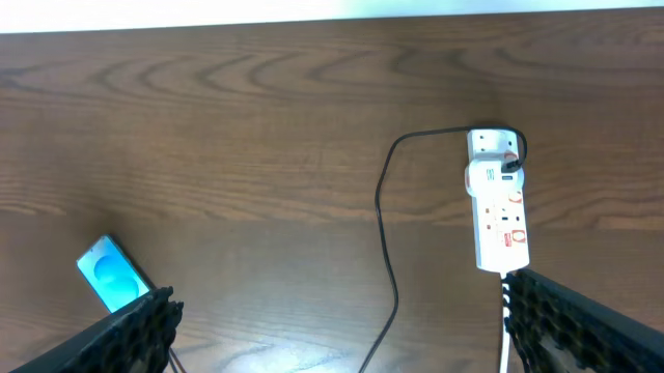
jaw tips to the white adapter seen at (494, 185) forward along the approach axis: 12.9 inches.
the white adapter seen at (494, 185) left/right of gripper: Right.
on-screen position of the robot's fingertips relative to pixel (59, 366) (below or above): Above.
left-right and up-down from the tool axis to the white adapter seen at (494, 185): Right by 8.4 inches, then down by 4.4 inches.
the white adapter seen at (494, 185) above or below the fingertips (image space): Above.
